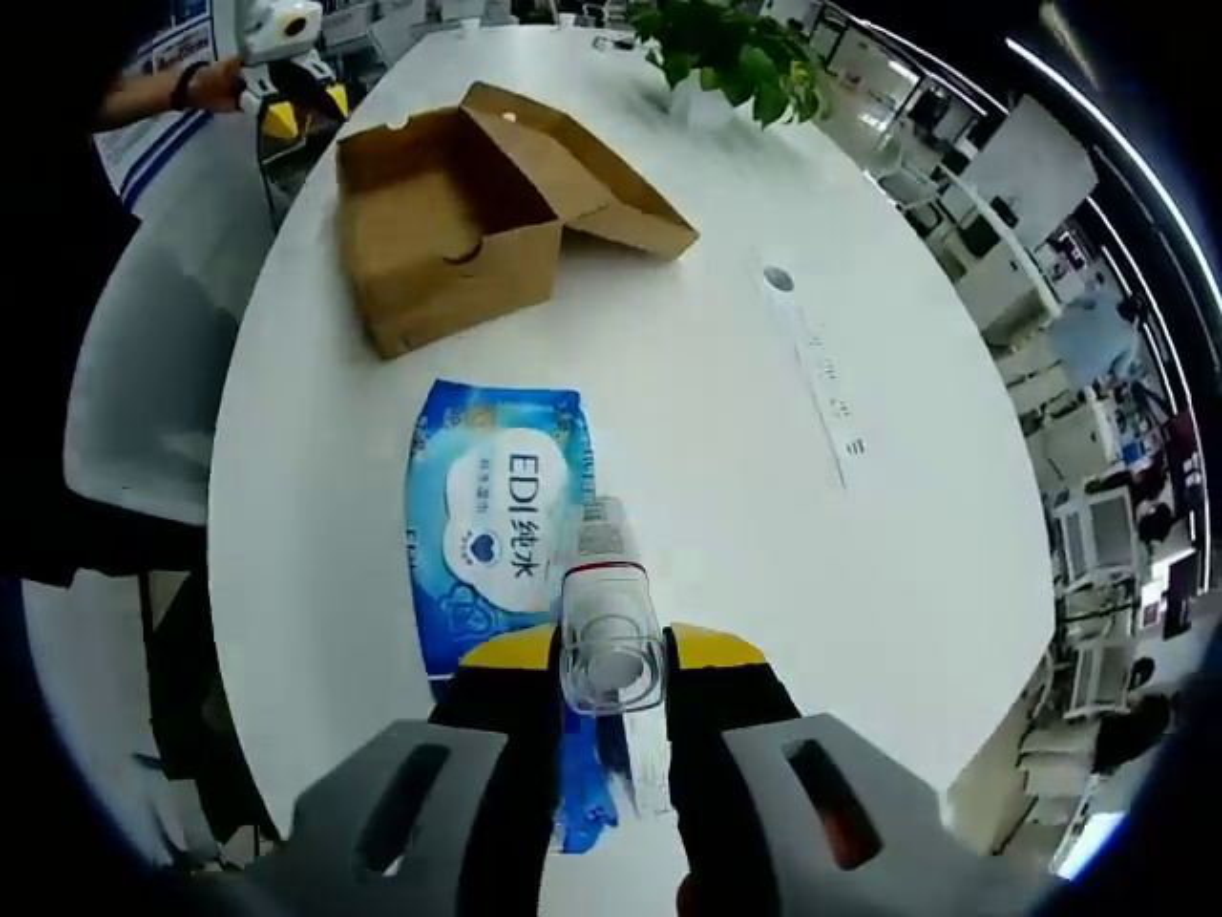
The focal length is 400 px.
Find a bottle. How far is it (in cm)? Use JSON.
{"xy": [613, 650], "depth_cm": 8.8}
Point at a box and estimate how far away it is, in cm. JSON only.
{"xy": [461, 199], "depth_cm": 35.9}
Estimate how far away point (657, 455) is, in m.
0.299
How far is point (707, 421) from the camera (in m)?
0.318
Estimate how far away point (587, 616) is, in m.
0.106
